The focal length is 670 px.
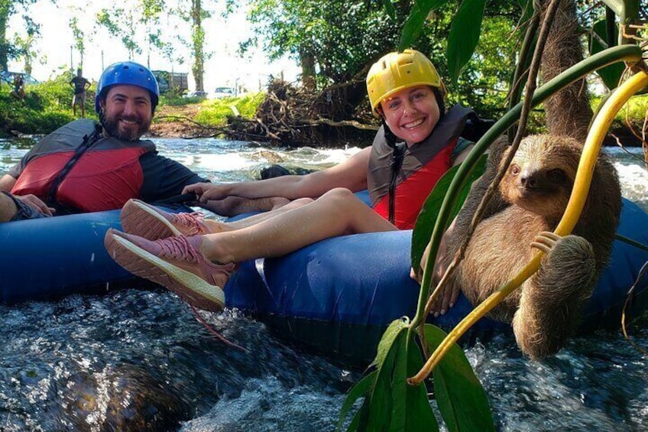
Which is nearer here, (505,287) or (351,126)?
(505,287)

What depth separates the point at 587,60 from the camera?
78cm

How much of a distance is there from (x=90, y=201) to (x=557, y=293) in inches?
135

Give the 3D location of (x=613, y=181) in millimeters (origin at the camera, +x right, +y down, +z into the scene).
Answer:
(1157, -137, 2684)

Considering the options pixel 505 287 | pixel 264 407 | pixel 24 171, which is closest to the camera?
pixel 505 287

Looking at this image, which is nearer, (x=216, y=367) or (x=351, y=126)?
(x=216, y=367)

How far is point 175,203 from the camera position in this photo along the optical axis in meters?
4.56

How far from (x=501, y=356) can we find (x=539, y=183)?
42.2 inches

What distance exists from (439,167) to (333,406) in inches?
65.4

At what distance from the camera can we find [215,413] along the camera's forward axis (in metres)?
2.72

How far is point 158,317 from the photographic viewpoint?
363 centimetres

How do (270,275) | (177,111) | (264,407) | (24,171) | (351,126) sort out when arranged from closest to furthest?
(264,407) < (270,275) < (24,171) < (351,126) < (177,111)

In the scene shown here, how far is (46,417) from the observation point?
2.47 m

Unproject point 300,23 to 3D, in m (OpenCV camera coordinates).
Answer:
(-0.54, -4.45, 15.53)

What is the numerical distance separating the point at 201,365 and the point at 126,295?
45.8 inches

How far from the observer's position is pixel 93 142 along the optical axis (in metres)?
4.80

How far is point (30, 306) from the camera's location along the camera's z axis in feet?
12.4

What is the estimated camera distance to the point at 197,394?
2.81 m

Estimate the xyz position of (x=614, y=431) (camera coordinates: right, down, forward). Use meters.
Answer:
(1.11, 0.82, 2.56)

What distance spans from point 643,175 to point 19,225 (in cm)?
847

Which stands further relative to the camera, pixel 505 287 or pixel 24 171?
pixel 24 171

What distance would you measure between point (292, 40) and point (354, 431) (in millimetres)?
14987

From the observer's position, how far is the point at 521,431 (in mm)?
2572
